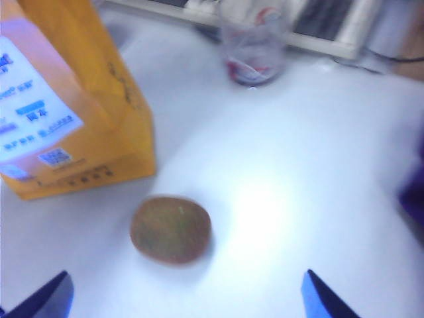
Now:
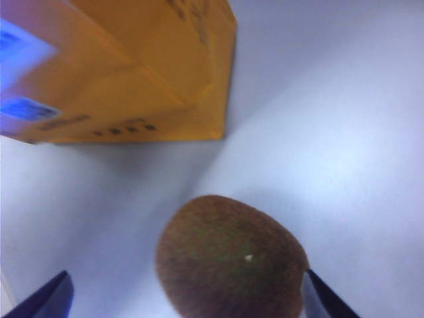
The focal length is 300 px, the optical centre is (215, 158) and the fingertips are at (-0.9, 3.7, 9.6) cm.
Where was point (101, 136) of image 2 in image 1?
[73, 185]
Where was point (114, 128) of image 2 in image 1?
[84, 177]
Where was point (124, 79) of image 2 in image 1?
[110, 137]
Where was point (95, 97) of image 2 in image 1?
[93, 147]
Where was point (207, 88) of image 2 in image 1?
[146, 142]
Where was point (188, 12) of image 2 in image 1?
[136, 107]
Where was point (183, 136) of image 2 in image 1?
[130, 176]
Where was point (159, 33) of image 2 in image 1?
[127, 116]
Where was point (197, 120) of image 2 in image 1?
[140, 162]
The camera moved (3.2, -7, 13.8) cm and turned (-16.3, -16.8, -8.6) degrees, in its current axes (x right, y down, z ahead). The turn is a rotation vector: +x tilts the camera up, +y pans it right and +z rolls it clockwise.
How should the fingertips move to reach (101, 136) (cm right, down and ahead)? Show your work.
Match in image 1: (73, 185)
Lens distortion: small
Without the rotation = (73, 185) rotated by (16.3, 16.8, 8.6) degrees = (172, 86)
Parallax in x = 172 - 101 = 71 px
Pixels from centre = 172 - 215 = -43 px
Depth = (focal length · move right - pixels from centre · move ahead) / parallax = (300 · 3.2 - (-43) · 13.8) / 71 = (960 - (-593.4)) / 71 = 1553.4 / 71 = 21.9 cm
Right of the camera = (x - centre x) · depth / focal length = (101 - 215) · 21.9 / 300 = -8.3 cm
Down from the camera = (y - centre y) · depth / focal length = (136 - 158) · 21.9 / 300 = -1.6 cm
From the fingertips = (right, down, depth) - fingertips = (-8.3, -1.6, 21.9) - (-0.9, 3.7, 9.6) = (-7.4, -5.3, 12.3) cm
Would closing now pinch that exact spot? no
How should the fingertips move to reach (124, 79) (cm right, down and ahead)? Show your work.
Match in image 1: (110, 137)
Lens distortion: small
Without the rotation = (110, 137) rotated by (16.3, 16.8, 8.6) degrees = (209, 41)
Parallax in x = 209 - 124 = 85 px
Pixels from centre = 209 - 215 = -6 px
Depth = (focal length · move right - pixels from centre · move ahead) / parallax = (300 · 3.2 - (-6) · 13.8) / 85 = (960 - (-82.8)) / 85 = 1042.8 / 85 = 12.3 cm
Right of the camera = (x - centre x) · depth / focal length = (124 - 215) · 12.3 / 300 = -3.7 cm
Down from the camera = (y - centre y) · depth / focal length = (79 - 158) · 12.3 / 300 = -3.2 cm
From the fingertips = (right, down, depth) - fingertips = (-3.7, -3.2, 12.3) - (-0.9, 3.7, 9.6) = (-2.8, -6.9, 2.7) cm
Would closing now pinch that exact spot? no
